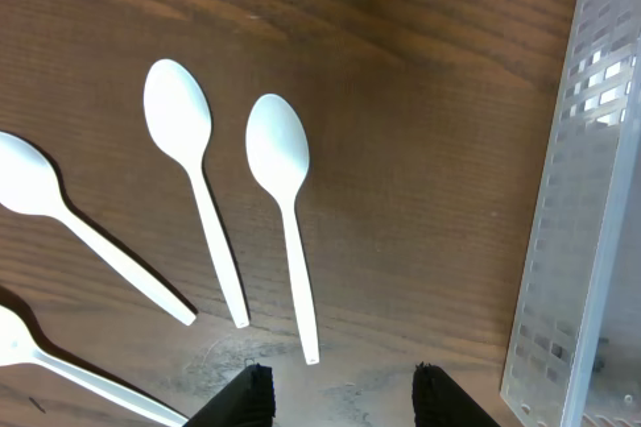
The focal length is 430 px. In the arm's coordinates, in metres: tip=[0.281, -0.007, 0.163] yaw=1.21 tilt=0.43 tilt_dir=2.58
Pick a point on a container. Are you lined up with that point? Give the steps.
Container: pixel (629, 380)
Spot straight below the gripper: (311, 280)
Gap right in the picture ≈ 0.218 m
Gap up in the picture ≈ -0.070 m
Picture right, in the arm's axes = (cos(yaw), sin(yaw)) = (cos(1.21), sin(1.21)) = (0.353, 0.936)
Picture up, in the arm's axes = (-sin(yaw), cos(yaw)) = (-0.936, 0.353)
Move = gap right × picture right + gap up × picture up = 0.218 × (0.353, 0.936) + (-0.070) × (-0.936, 0.353) = (0.142, 0.179) m
Target = tip + move = (0.281, -0.007) + (0.142, 0.179) = (0.423, 0.172) m
Length of the move = √(0.142² + 0.179²) = 0.228 m
Lined up (within 0.02 m)? 0.228 ≥ 0.02, so no
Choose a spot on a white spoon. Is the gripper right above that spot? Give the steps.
White spoon: pixel (277, 145)
Spot straight below the gripper: (311, 280)
Gap right in the picture ≈ -0.022 m
Gap up in the picture ≈ 0.084 m
Picture right, in the arm's axes = (cos(yaw), sin(yaw)) = (cos(1.21), sin(1.21)) = (0.353, 0.936)
Picture up, in the arm's axes = (-sin(yaw), cos(yaw)) = (-0.936, 0.353)
Move = gap right × picture right + gap up × picture up = -0.022 × (0.353, 0.936) + 0.084 × (-0.936, 0.353) = (-0.086, 0.009) m
Target = tip + move = (0.281, -0.007) + (-0.086, 0.009) = (0.195, 0.002) m
Length of the move = √((-0.086)² + 0.009²) = 0.086 m
Lined up (within 0.02 m)? 0.086 ≥ 0.02, so no
